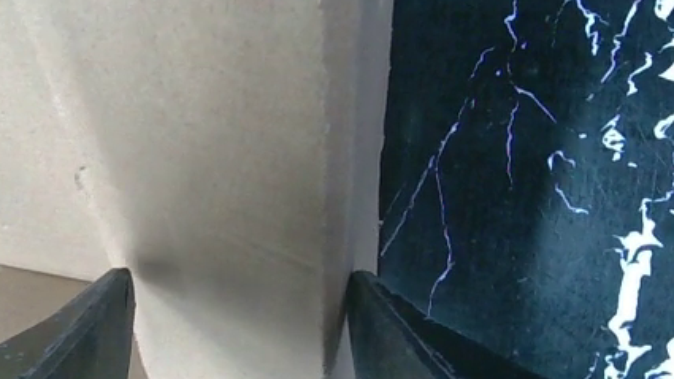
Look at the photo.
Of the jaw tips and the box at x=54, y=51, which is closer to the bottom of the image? The jaw tips.
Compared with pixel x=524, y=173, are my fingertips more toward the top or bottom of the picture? Bottom.
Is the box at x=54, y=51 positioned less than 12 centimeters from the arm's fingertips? Yes.
